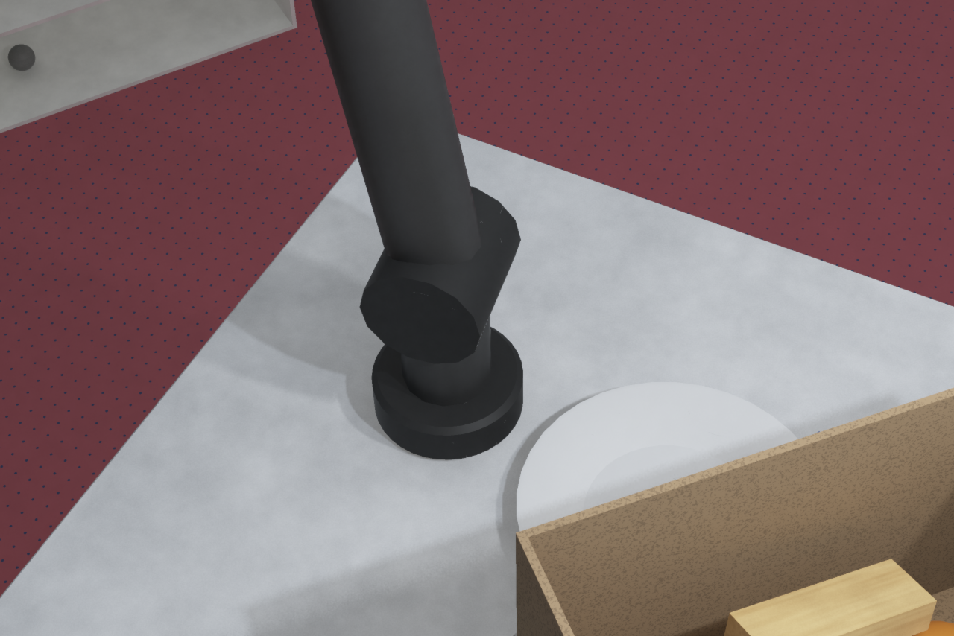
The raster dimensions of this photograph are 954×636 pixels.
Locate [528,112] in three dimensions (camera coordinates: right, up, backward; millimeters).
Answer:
(82, 324, -2658)

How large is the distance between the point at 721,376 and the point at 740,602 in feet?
0.792

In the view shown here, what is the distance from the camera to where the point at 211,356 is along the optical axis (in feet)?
3.900

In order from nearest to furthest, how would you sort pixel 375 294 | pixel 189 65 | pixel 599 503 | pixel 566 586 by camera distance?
pixel 566 586
pixel 375 294
pixel 599 503
pixel 189 65

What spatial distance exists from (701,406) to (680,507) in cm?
28.2

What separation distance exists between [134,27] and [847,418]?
1934mm

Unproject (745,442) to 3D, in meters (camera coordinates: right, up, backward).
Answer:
(0.178, -0.083, -1.116)

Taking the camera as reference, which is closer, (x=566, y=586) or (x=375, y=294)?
(x=566, y=586)

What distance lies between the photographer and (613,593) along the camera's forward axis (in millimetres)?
897

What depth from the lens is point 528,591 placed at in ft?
2.752

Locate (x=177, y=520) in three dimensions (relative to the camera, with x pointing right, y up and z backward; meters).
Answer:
(-0.195, -0.132, -1.100)

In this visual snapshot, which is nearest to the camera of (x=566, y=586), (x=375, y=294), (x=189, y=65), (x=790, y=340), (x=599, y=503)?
(x=566, y=586)

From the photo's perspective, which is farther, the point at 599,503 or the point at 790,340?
the point at 790,340

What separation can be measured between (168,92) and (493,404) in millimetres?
1727

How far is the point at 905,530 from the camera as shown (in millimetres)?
969

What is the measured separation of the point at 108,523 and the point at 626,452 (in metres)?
0.343

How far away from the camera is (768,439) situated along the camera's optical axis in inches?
43.81

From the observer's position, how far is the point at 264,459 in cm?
113.0

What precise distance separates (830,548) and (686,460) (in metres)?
0.180

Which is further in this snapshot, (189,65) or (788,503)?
(189,65)

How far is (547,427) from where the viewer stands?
1142mm

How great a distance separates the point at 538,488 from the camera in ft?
3.580

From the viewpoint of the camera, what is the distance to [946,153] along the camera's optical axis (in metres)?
2.579
